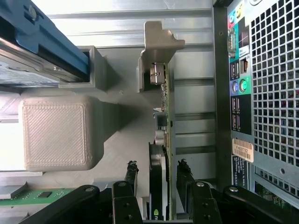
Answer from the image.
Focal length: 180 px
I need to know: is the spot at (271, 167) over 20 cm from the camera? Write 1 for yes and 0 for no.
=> 0
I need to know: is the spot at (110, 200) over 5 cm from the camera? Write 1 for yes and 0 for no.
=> 1
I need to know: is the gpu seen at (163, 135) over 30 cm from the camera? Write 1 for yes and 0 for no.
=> 0
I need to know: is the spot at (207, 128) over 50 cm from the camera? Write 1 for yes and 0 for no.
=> 0
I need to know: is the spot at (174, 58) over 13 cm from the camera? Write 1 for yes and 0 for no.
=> 1
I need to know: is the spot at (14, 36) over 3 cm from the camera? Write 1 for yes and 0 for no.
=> 1
